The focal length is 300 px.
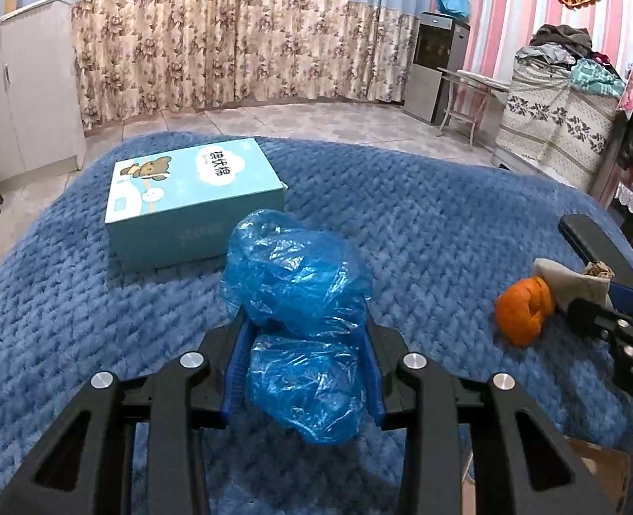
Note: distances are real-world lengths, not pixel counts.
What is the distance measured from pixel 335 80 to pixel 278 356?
2729 millimetres

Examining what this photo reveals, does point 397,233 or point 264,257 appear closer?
point 264,257

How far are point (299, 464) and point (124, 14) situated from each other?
2265 millimetres

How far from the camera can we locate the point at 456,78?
2055 millimetres

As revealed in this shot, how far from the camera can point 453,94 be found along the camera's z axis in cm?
217.0

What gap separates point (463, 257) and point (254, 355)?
0.186 m

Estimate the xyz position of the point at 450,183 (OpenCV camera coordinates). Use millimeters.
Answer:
(140, -74, 289)

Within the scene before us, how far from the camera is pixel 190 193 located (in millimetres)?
161

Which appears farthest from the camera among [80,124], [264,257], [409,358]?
[80,124]

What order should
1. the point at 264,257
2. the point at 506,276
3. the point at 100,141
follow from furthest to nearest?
the point at 100,141 > the point at 506,276 > the point at 264,257

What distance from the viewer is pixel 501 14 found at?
160.0 cm

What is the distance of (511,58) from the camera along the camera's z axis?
1.754m

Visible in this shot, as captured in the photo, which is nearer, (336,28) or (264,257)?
(264,257)

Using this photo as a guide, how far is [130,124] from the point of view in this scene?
1.700 metres

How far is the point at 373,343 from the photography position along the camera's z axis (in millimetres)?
88

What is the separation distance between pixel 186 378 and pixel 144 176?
0.152 m

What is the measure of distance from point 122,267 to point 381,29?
285.7 centimetres

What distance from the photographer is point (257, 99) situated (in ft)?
7.023

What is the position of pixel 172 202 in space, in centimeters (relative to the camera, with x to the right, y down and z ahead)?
(-8.0, -2.9, 15.4)

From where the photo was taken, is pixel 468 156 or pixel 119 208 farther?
pixel 468 156

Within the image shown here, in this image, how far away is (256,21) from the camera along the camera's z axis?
1.675 meters

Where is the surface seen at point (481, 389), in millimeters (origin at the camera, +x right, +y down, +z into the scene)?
(46, 37, 70)

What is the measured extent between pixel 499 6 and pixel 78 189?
3.039m
